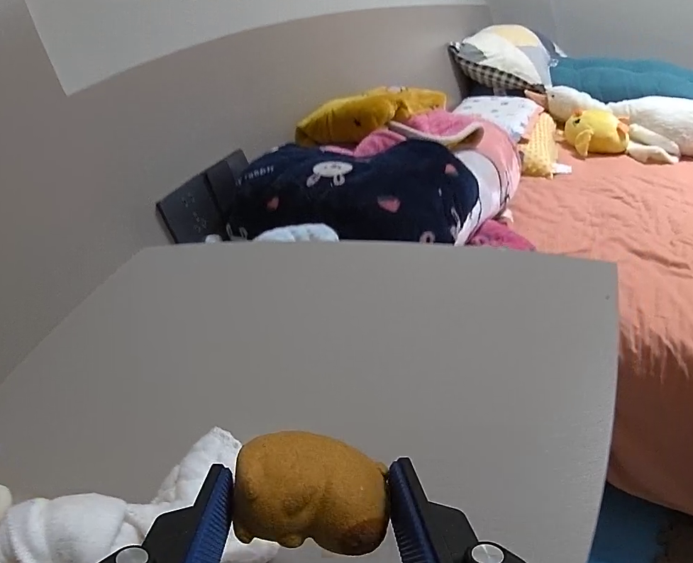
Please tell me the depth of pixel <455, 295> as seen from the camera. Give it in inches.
10 inches
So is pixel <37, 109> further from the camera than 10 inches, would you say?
yes
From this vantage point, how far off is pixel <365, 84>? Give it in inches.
37 inches
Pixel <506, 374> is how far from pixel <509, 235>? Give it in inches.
21 inches
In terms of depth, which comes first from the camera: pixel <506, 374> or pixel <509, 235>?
pixel <506, 374>
